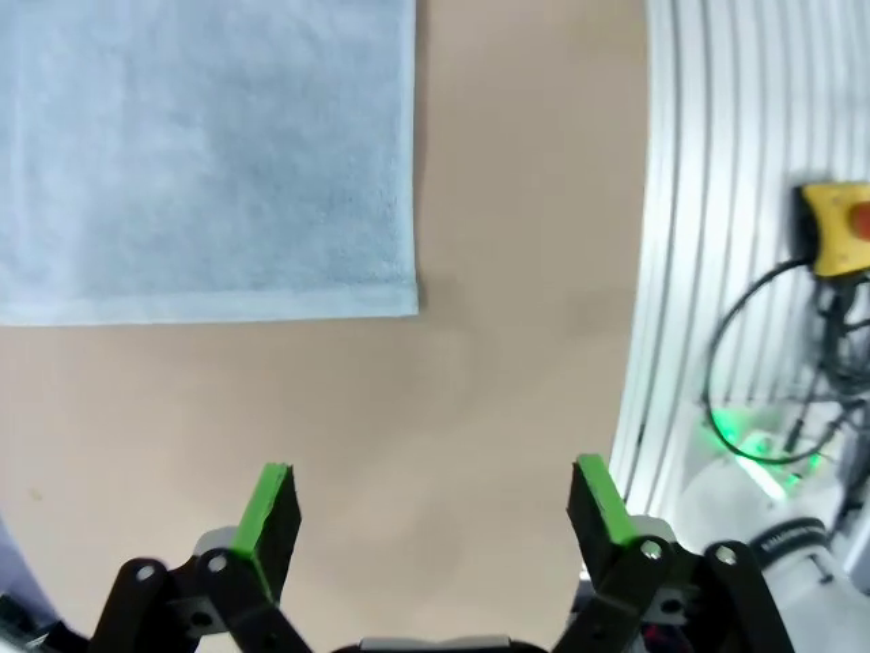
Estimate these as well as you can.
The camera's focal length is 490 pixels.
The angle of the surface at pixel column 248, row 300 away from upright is 90°.
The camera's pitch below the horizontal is 71°.
